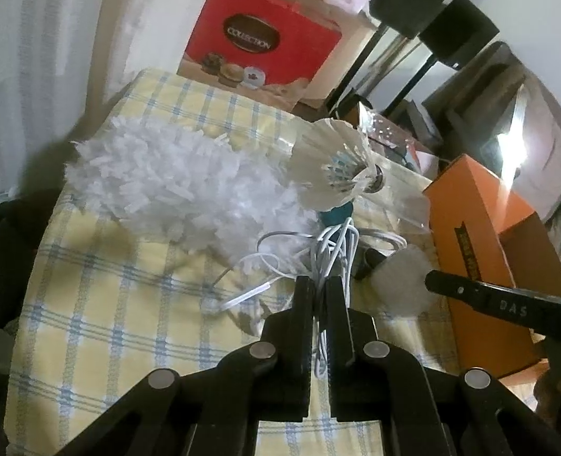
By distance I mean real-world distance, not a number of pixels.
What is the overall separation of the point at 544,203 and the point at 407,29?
3.019ft

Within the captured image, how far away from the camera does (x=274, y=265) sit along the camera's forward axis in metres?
0.237

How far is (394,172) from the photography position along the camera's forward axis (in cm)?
43.8

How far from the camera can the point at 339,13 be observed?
0.590 meters

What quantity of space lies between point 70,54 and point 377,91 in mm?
1107

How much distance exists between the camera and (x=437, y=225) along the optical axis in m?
0.399

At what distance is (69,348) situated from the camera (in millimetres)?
161

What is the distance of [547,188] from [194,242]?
53.04 inches

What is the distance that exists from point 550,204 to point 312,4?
121.7cm

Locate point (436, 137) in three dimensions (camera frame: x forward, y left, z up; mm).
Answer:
(960, -513, 298)

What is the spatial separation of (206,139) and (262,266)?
10.1cm

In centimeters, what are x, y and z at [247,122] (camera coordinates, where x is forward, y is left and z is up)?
(35.0, 3.9, 11.8)

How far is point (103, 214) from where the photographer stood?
219 mm

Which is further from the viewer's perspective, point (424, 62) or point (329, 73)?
point (424, 62)

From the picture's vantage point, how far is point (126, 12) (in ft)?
0.807

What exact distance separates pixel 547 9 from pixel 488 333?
1.284 metres

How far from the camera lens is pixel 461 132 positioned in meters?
0.909

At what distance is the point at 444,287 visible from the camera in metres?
0.228

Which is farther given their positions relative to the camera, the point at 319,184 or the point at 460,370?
the point at 460,370

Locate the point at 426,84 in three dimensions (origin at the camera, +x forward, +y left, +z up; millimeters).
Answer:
(1076, -558, 554)

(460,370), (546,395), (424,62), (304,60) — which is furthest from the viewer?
(424,62)

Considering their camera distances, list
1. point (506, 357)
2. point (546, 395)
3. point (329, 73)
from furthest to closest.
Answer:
point (329, 73) > point (506, 357) > point (546, 395)

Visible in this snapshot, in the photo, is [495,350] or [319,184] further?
[495,350]
